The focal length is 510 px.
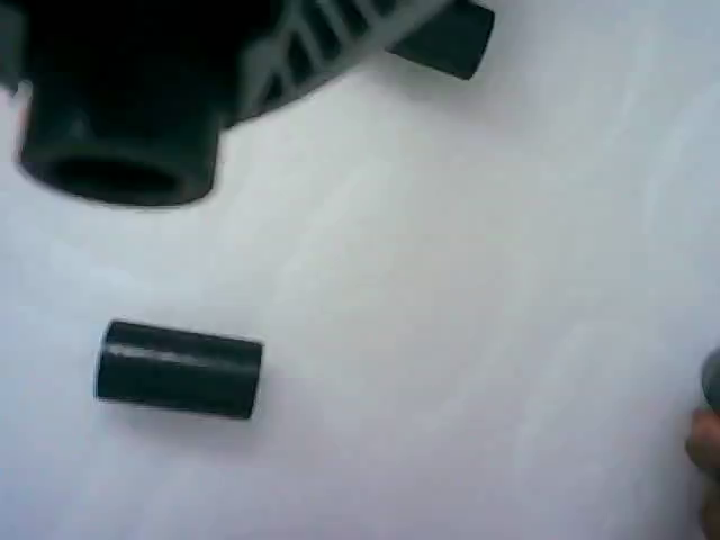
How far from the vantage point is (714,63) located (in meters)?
0.280

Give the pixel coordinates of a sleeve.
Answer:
(114, 140)

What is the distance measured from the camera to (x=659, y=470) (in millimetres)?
281

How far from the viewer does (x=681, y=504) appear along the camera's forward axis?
28.1 centimetres

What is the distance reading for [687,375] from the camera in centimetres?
28.1

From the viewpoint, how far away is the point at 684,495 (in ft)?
0.923

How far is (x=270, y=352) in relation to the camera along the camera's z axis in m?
0.276

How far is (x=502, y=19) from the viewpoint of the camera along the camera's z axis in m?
0.278
